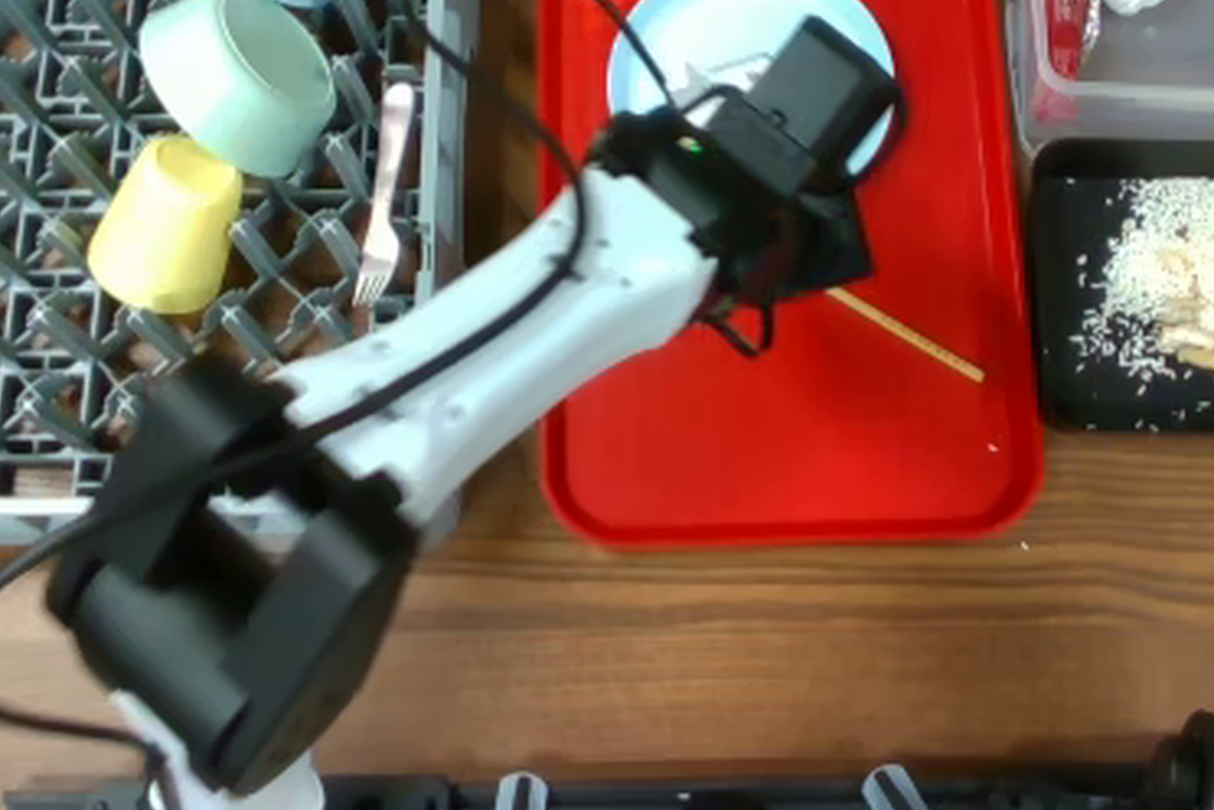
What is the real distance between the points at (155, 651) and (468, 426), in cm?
11.8
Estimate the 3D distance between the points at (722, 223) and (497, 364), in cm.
11.8
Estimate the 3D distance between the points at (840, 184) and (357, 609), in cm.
39.7
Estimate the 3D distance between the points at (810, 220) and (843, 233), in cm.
1.8
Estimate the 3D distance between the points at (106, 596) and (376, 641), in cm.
8.6
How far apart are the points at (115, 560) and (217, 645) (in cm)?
4.1
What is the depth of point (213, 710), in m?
0.46
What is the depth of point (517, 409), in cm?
50.3
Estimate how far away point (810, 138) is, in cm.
63.3
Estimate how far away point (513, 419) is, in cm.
50.7
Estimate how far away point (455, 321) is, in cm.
49.7
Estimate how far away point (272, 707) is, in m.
0.44
